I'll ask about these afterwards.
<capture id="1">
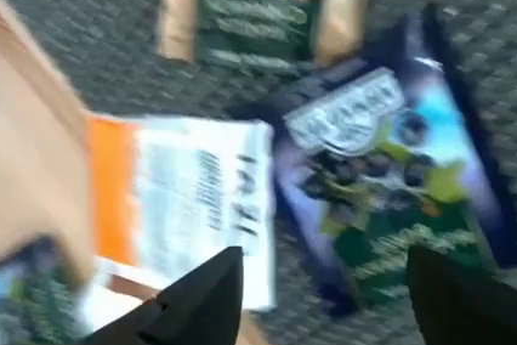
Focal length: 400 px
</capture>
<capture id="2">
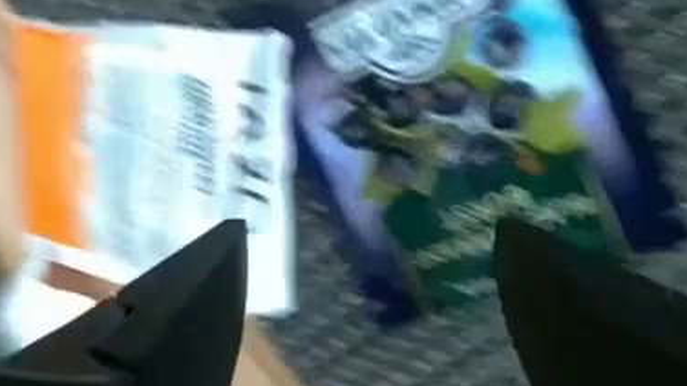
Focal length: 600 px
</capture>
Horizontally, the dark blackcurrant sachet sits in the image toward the right.
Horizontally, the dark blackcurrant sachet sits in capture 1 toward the right.
